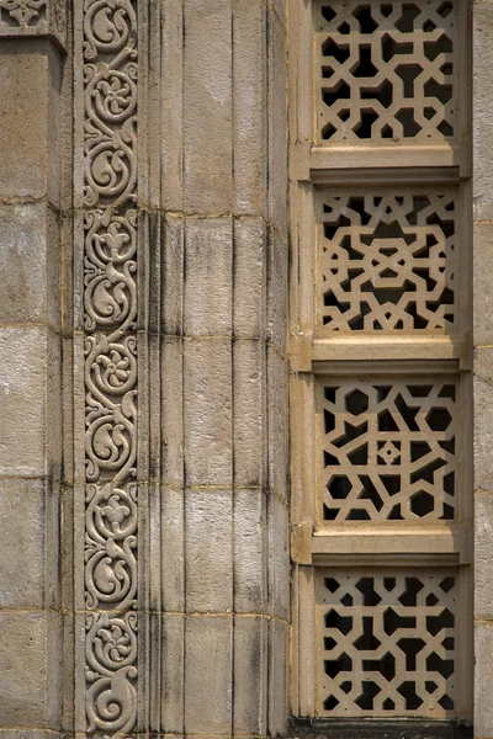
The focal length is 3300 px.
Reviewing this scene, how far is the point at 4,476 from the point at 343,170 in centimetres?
271

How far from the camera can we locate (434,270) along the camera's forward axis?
17250 millimetres

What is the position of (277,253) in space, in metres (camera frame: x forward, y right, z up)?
(16.87, 0.16, 0.60)

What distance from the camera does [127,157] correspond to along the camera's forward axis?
16609 millimetres

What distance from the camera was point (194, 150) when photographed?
1664 centimetres

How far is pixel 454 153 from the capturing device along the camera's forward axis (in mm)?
17328

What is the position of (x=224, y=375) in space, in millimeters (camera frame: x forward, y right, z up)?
(16344, -107, -27)

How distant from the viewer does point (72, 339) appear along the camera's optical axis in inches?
650

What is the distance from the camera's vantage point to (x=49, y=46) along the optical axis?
54.1 feet

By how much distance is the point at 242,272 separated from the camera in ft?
54.1

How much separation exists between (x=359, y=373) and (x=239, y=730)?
2231 millimetres

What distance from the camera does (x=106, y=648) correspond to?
1617 cm

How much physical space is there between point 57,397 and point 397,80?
2.67m

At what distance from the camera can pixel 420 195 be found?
17.6 meters

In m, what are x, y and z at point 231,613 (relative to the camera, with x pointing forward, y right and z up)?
(16.09, -0.08, -1.19)

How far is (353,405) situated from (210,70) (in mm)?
2053

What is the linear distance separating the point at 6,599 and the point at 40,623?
23 cm

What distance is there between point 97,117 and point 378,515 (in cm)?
252
